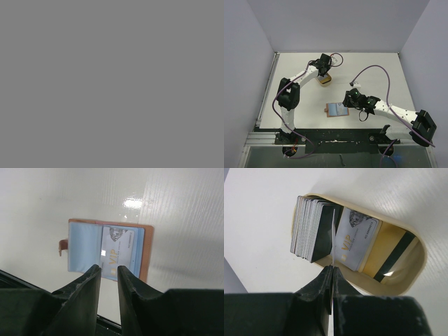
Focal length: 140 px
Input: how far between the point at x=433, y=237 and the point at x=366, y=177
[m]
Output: about 0.117 metres
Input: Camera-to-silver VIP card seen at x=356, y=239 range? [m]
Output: about 0.200 metres
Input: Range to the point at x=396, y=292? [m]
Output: about 0.182 metres
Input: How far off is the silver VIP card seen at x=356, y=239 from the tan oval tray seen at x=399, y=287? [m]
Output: about 0.089 metres
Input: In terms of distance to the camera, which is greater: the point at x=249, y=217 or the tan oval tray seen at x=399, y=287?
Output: the point at x=249, y=217
